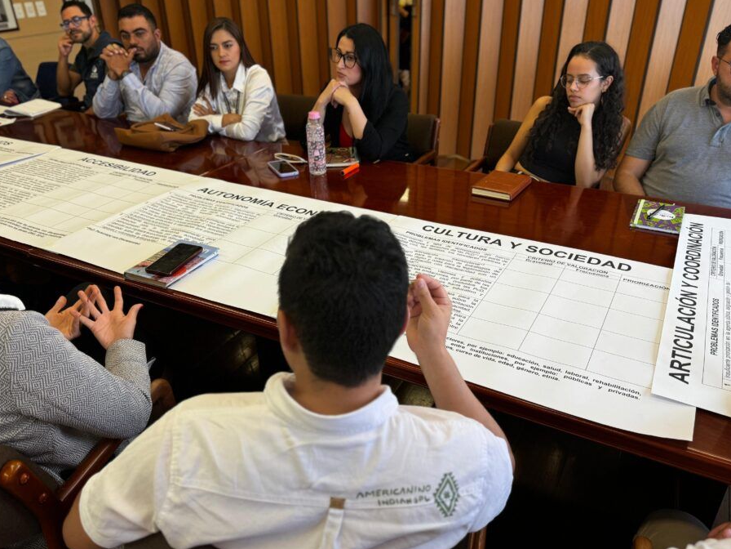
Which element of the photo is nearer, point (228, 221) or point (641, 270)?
point (641, 270)

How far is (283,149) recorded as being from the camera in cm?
228

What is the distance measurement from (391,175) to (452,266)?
742 mm

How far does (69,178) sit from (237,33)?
1.14 metres

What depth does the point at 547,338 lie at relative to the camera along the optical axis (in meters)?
1.09

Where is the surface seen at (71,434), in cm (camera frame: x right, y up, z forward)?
(-56, -30, 104)

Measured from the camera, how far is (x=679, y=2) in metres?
3.04

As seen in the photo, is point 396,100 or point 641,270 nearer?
point 641,270

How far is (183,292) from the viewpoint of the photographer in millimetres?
1295

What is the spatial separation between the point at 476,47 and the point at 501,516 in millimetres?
3124

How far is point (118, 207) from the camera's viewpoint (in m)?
1.77

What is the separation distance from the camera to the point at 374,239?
65 cm

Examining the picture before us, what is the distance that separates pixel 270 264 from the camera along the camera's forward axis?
1.39 m

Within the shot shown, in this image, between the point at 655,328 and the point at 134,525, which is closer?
the point at 134,525

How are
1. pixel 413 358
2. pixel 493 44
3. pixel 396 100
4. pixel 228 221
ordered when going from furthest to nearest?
pixel 493 44 → pixel 396 100 → pixel 228 221 → pixel 413 358

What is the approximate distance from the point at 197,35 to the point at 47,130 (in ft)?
8.42

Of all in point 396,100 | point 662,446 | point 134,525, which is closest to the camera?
point 134,525

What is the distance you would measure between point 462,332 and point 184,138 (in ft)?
5.42

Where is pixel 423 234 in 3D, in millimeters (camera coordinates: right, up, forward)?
(164, 113, 1529)

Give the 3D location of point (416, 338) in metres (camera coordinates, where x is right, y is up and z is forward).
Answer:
(0.09, -0.12, 1.00)

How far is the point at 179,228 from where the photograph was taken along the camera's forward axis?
62.8 inches

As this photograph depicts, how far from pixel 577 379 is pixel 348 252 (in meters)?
0.58

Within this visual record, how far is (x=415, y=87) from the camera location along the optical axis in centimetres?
399
